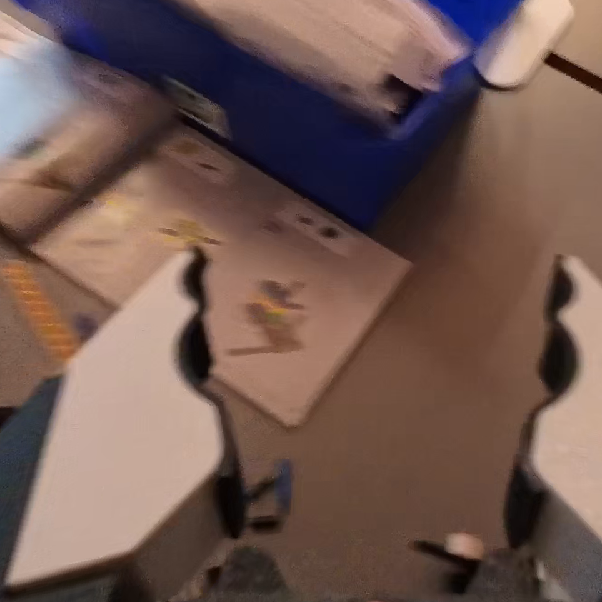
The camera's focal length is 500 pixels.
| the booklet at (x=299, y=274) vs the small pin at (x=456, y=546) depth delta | 8.6 centimeters |
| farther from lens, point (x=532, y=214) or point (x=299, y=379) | point (x=532, y=214) |
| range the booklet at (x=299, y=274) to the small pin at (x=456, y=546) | 17.1 centimeters |
